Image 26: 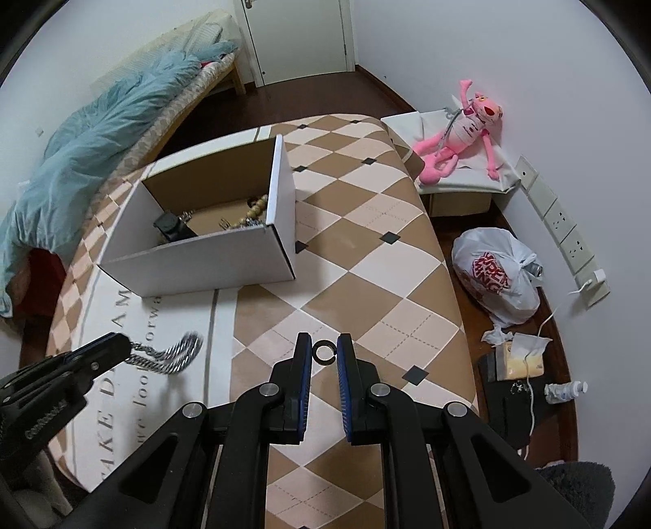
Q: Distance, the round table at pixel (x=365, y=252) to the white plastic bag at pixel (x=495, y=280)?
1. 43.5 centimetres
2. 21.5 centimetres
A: 1.
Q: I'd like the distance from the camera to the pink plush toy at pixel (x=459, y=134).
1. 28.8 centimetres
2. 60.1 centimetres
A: 2.
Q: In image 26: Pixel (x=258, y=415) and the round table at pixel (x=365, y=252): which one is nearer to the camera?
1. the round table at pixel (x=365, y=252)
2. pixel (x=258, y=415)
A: 2.
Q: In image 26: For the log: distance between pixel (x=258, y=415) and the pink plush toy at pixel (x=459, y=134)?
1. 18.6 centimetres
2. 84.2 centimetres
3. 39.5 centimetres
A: 2.
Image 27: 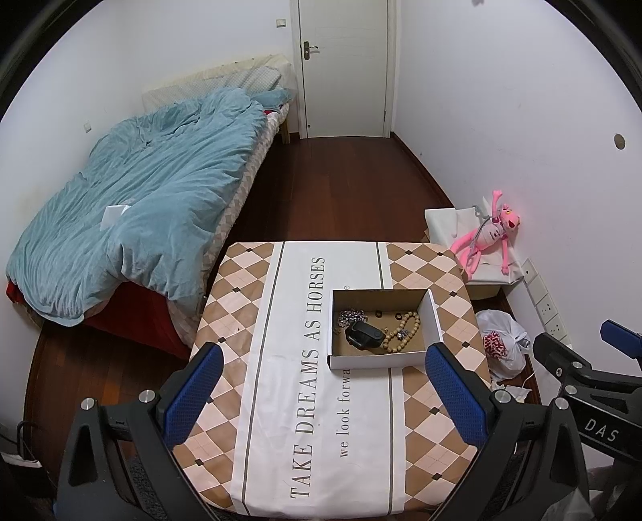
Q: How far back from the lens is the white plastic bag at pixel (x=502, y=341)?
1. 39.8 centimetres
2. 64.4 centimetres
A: 2.
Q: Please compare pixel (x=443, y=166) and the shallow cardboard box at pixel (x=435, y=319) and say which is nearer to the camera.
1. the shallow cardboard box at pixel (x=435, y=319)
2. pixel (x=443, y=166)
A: 1.
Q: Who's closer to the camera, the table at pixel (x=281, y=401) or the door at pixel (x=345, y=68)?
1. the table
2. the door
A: 1.
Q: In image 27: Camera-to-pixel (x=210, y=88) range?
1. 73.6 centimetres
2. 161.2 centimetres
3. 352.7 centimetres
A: 2.
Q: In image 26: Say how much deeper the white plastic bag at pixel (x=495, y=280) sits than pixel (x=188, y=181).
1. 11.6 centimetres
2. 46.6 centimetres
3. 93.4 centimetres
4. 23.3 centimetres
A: 4.
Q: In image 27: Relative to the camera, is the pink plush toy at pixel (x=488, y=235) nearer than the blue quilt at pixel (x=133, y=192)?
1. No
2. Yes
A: 1.
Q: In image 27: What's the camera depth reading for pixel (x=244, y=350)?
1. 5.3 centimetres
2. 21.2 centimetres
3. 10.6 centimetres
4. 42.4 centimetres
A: 4.
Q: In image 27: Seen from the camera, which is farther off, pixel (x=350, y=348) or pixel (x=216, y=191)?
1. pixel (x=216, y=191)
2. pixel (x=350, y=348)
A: 1.
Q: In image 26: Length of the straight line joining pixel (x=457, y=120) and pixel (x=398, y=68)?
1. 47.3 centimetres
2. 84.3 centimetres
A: 2.
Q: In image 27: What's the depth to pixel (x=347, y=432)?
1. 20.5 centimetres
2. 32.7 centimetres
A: 2.
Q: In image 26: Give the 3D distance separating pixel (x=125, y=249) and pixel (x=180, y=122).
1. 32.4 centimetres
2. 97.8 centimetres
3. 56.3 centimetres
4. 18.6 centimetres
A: 2.
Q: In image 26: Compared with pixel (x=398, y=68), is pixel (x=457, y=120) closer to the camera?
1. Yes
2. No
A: 1.
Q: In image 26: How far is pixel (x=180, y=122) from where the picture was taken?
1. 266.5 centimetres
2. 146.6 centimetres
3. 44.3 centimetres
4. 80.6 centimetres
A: 4.
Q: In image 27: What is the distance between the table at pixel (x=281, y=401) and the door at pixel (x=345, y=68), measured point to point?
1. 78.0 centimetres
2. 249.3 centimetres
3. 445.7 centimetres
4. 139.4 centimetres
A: 2.
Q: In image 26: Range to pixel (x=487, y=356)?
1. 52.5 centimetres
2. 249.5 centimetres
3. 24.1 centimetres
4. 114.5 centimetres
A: 1.
